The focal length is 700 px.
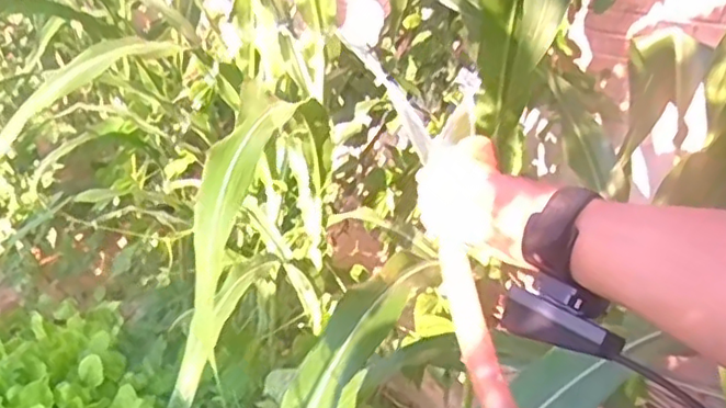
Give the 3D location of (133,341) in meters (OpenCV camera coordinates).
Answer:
(-0.768, 0.460, 2.336)

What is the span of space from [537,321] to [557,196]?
0.079 metres

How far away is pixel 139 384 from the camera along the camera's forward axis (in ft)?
6.618

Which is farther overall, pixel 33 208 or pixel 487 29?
pixel 33 208

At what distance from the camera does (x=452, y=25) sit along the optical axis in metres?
2.077

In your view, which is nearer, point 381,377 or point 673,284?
point 673,284

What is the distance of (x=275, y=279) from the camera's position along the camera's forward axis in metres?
2.045

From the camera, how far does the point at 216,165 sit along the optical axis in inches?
41.88

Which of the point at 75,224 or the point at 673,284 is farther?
the point at 75,224

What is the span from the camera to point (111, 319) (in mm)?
2403

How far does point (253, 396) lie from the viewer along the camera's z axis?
183.5cm

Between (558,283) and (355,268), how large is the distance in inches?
77.79

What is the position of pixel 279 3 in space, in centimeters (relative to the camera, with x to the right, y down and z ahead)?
(-20.0, -47.6, 166.2)

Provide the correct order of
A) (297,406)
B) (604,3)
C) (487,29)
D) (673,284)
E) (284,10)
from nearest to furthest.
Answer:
1. (673,284)
2. (297,406)
3. (487,29)
4. (284,10)
5. (604,3)

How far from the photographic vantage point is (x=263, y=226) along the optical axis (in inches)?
74.50

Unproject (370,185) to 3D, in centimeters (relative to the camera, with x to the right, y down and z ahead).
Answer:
(2.5, -6.3, 241.4)

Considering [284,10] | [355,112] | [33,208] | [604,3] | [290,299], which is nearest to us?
[284,10]

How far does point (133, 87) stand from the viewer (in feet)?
7.281

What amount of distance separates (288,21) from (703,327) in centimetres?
144.1

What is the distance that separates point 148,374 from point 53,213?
3.088 ft

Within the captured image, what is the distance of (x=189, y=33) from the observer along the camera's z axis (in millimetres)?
2043

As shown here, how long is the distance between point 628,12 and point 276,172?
1.028 m

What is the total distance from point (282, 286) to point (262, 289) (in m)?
0.123
